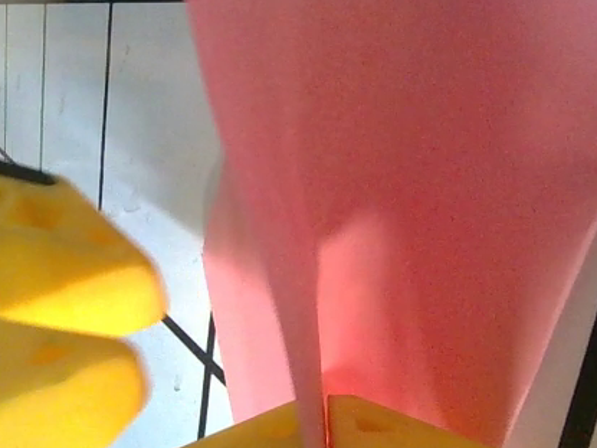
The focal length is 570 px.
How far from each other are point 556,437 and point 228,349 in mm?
92

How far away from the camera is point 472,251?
0.09m

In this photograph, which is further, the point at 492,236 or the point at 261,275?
the point at 261,275

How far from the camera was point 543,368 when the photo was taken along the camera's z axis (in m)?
0.08

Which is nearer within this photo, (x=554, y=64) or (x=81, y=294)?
(x=554, y=64)

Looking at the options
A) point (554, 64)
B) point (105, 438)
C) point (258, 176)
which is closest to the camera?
point (554, 64)

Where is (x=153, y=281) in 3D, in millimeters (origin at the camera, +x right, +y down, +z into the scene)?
(-30, 12, 117)

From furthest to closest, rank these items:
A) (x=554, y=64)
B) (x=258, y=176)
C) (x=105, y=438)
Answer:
(x=258, y=176), (x=105, y=438), (x=554, y=64)

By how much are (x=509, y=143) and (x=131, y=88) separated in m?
0.15

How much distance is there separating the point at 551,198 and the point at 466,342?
27mm

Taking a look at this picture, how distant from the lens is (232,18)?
14.5cm

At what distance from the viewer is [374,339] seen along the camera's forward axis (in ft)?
0.35

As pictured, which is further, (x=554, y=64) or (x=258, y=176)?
(x=258, y=176)

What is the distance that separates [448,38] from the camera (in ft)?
0.30

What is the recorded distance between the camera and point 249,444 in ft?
0.24

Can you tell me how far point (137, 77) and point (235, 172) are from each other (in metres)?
0.07

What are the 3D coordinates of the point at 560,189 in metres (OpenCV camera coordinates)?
(0.036, -0.005, 0.077)

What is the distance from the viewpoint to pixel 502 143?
84 mm

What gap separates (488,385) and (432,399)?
0.040 feet

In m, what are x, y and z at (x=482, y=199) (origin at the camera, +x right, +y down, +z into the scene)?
(0.028, -0.004, 0.087)

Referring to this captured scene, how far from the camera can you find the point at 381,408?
83 mm

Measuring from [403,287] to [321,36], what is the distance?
5.4cm

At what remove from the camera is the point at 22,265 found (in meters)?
0.11
